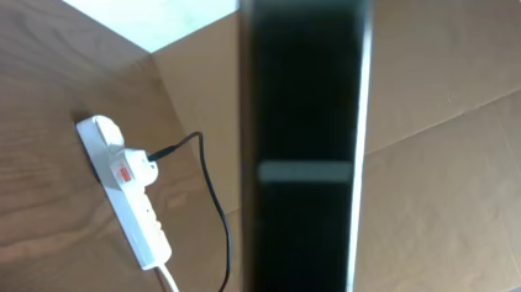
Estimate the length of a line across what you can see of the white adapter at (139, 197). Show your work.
Physical span: about 20.4 cm
Edges: (101, 116), (168, 259)
Apparent span = sqrt((168 - 101)^2 + (259 - 116)^2) = 158 px
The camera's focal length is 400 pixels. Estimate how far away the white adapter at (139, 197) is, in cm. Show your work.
Depth = focal length * physical span / apparent span = 400 * 20.4 / 158 = 51.6 cm
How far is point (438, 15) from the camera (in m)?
0.834
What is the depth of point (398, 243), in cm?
89.9
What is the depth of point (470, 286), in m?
0.888
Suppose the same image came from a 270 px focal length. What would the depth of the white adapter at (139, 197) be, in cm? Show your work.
Depth = focal length * physical span / apparent span = 270 * 20.4 / 158 = 34.9 cm
